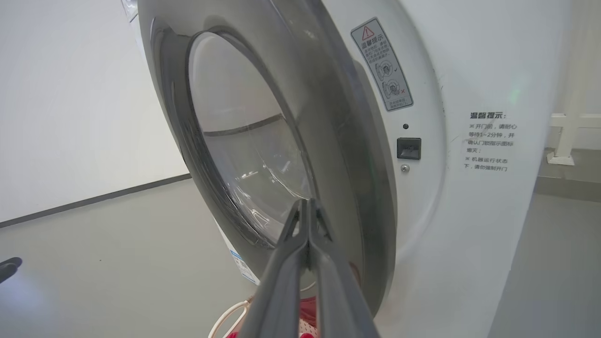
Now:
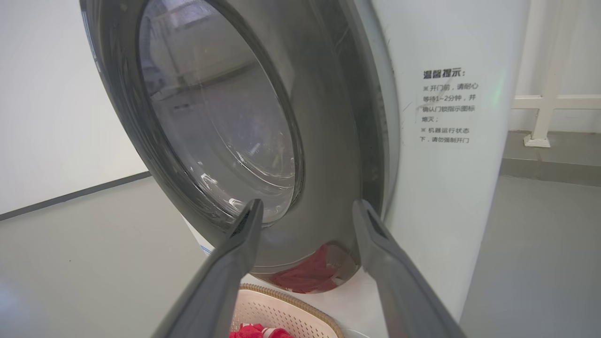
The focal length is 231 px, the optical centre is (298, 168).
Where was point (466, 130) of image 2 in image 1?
[504, 161]
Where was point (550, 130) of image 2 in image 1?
[573, 147]
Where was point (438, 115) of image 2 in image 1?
[481, 148]
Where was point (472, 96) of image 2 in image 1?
[511, 134]
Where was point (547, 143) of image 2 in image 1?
[571, 161]
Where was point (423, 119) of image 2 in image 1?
[468, 150]
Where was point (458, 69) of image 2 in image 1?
[500, 113]
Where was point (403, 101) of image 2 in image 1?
[451, 134]
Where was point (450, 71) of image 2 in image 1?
[493, 114]
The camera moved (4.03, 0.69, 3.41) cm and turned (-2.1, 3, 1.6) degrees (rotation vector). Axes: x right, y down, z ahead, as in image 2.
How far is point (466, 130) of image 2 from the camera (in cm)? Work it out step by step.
Same point in image 1: (504, 161)
Lens distortion: small
Corrected for the turn = (504, 161) rotated by (2.1, -3, -1.6) degrees = (483, 148)
Disparity in y = 148 - 130 = 18 px
Pixels from centre = 148 - 168 = -20 px
Depth = (focal length * move down - pixels from centre * move ahead) / disparity = (231 * 0.69 - (-20) * 3.41) / 18 = (159.39 - (-68.2)) / 18 = 227.59 / 18 = 12.6 cm
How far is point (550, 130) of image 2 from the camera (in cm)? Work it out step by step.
Same point in image 1: (573, 147)
Lens distortion: too large to triangulate
Depth by eye ≈ 71.7 cm
